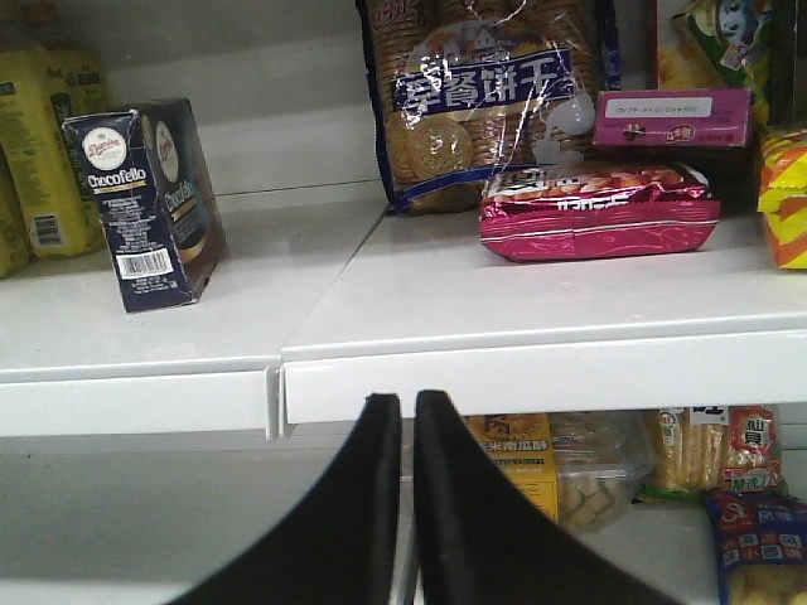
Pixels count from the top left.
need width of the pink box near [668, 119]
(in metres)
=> Around 0.033 metres
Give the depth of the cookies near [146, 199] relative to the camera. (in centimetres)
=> Around 36.8 centimetres
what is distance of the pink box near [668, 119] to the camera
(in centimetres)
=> Around 38.0 centimetres
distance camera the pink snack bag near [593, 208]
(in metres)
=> Around 0.336 metres
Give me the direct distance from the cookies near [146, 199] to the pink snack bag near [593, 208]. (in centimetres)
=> Around 25.5 centimetres
